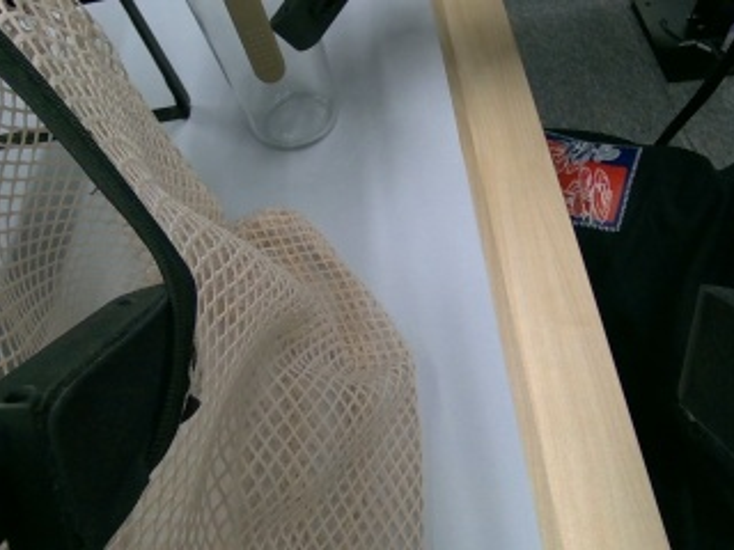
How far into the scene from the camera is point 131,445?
70 mm

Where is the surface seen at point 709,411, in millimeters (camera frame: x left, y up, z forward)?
(-60, -24, 83)

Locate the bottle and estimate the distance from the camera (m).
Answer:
(276, 69), 0.272 m

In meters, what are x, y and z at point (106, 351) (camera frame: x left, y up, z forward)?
(0.033, -0.010, 0.065)

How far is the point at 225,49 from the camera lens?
0.260 metres

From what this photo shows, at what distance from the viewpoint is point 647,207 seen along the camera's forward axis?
38.2 centimetres

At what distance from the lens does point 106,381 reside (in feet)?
0.212

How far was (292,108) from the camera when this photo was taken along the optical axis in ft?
0.979

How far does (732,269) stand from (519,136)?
17.5 centimetres

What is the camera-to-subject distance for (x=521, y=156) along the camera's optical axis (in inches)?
12.71

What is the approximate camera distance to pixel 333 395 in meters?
0.221

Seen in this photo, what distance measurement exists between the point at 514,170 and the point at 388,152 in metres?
0.083

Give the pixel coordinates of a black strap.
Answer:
[125, 195]

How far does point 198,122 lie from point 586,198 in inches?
12.18

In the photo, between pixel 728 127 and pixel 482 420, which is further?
pixel 728 127

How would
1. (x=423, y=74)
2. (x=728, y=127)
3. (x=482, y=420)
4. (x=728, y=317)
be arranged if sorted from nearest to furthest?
(x=728, y=317) → (x=482, y=420) → (x=423, y=74) → (x=728, y=127)

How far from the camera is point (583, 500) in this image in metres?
0.223

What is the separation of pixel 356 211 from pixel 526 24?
149.0 cm

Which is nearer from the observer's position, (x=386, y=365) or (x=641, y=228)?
(x=386, y=365)
